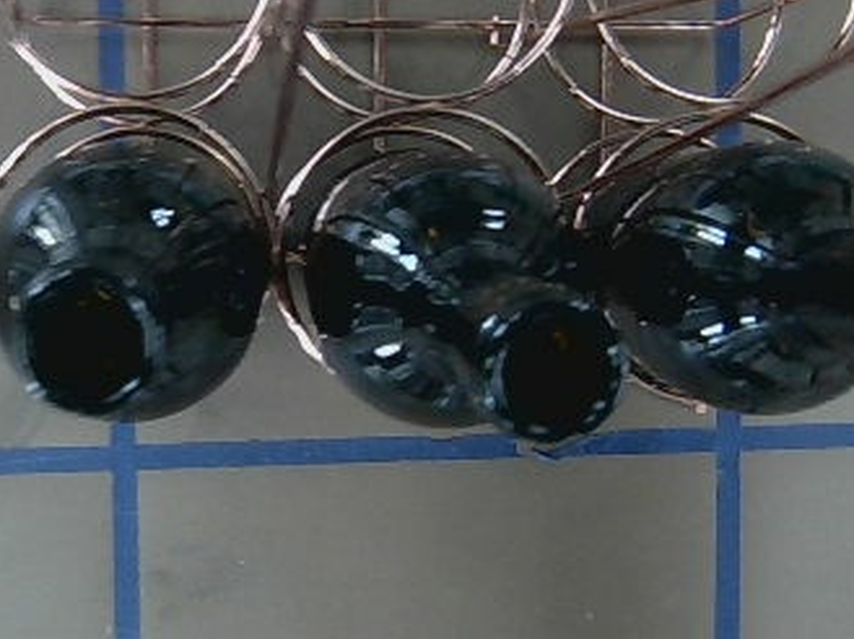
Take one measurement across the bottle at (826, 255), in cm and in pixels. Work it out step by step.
True size ≈ 6.3 cm
Edge pixels: (817, 148), (838, 394)
Size in pixels = √((838 − 817)² + (394 − 148)²) = 247 px
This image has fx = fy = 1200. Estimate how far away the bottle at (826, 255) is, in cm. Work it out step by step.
Depth = focal length × true size ÷ size in pixels = 1200 × 6.3 ÷ 247 = 30.6 cm
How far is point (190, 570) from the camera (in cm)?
47.1
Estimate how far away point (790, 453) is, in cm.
47.8
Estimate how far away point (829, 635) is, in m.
0.483
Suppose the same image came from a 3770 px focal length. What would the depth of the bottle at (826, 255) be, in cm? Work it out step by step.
Depth = focal length × true size ÷ size in pixels = 3770 × 6.3 ÷ 247 = 96.2 cm
